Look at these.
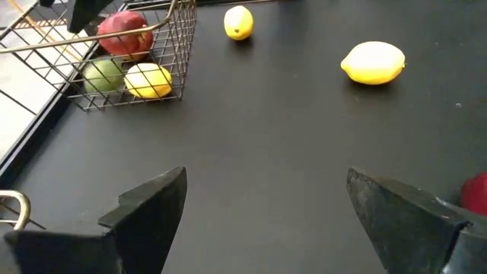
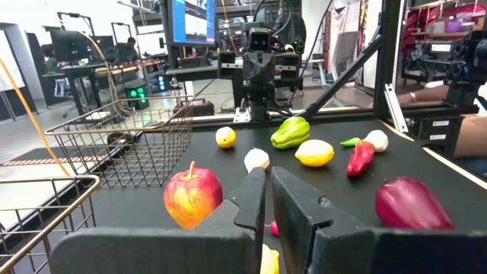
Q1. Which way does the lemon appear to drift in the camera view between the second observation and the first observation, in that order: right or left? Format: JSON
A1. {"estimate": "left"}

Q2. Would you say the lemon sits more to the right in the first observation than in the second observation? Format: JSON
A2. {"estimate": "no"}

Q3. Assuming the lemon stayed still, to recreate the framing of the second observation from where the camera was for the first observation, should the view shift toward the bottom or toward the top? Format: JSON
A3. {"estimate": "toward the top"}

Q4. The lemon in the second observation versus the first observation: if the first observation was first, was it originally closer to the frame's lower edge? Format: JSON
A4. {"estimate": "no"}

